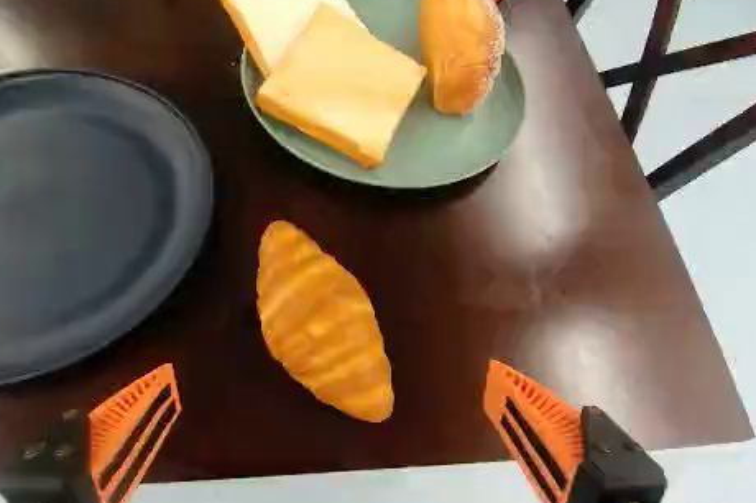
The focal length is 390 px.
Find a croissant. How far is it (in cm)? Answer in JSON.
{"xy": [324, 326], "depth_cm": 22.0}
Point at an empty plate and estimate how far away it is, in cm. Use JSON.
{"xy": [17, 226], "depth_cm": 26.7}
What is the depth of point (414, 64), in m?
0.34
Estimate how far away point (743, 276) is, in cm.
120.8
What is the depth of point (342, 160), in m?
0.32
